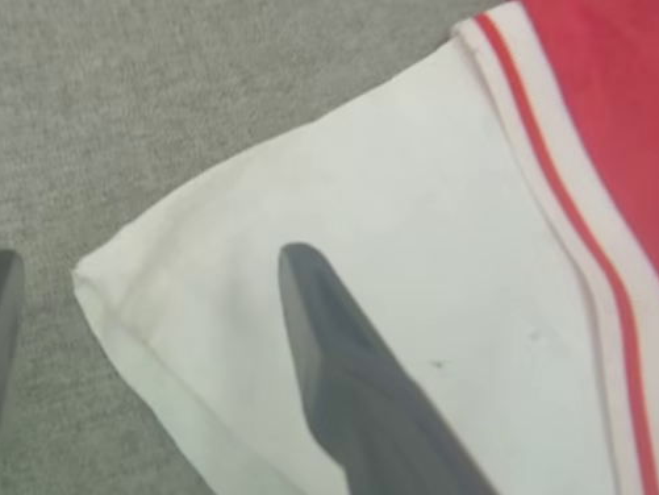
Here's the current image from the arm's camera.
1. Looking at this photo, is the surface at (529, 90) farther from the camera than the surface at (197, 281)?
yes
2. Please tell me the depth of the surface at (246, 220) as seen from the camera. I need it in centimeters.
15.6 cm
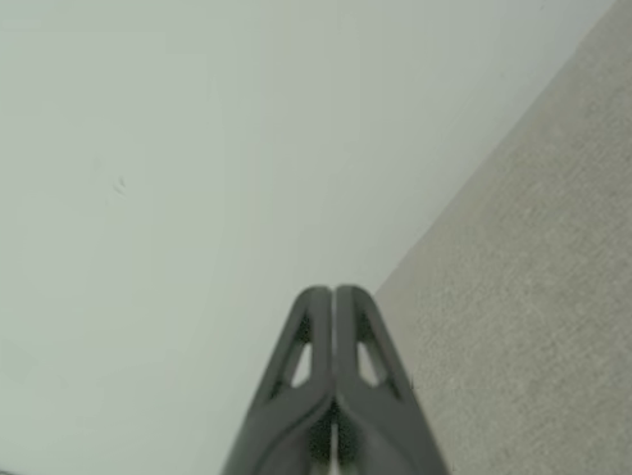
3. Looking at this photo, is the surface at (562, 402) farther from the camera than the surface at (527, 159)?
no
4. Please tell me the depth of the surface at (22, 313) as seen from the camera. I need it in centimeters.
83.7 cm
